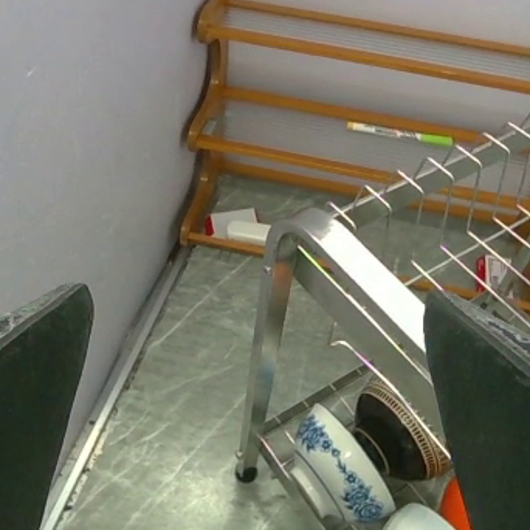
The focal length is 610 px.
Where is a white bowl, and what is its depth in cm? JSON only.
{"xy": [335, 473], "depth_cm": 51.7}
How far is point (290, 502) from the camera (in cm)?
62.3
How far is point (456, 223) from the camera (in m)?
0.933
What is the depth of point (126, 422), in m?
0.670
